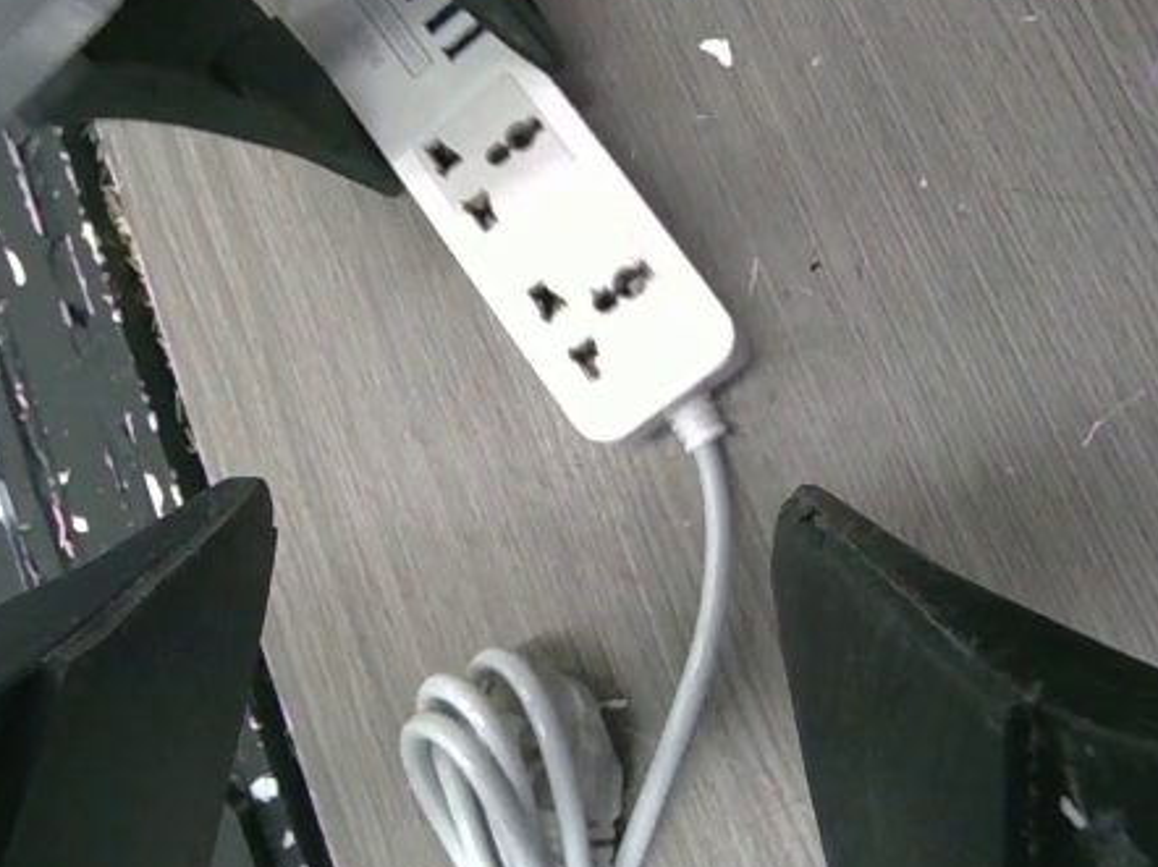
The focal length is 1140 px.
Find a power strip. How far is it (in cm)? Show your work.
Location: (593, 286)
Opposite edges: (438, 229), (584, 123)
Size in the image = √((584 − 438)² + (229 − 123)²) = 180 px
True size ≈ 4.8 cm
Depth = focal length × true size ÷ size in the image = 1140 × 4.8 ÷ 180 = 30.4 cm
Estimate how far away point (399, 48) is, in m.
0.312
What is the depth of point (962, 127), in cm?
30.1
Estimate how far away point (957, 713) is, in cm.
8.4
